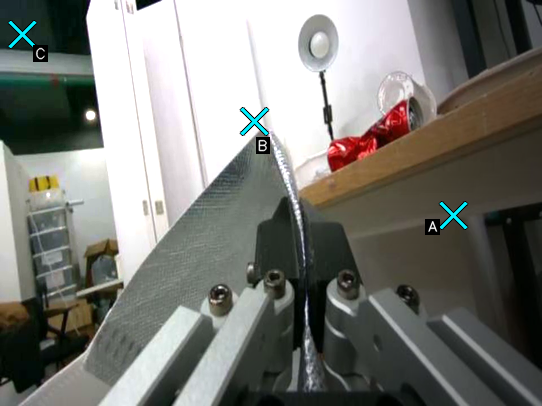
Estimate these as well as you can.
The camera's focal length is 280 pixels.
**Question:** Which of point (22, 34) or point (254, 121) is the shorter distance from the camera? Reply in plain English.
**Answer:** Point (254, 121), I think.

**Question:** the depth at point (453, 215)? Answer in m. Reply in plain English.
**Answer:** Roughly 0.290 m from the viewpoint.

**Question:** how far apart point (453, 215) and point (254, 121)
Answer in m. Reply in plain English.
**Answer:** ~1.368 m

